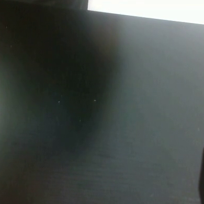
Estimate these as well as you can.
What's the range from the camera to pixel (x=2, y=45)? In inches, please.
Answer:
~17 in
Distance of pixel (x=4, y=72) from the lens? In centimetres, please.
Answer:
~37 cm
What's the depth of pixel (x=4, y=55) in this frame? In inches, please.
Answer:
~16 in
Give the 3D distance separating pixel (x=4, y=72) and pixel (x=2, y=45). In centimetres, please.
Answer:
~6 cm
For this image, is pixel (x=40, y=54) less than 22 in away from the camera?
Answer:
yes
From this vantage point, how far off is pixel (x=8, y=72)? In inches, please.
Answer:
~15 in
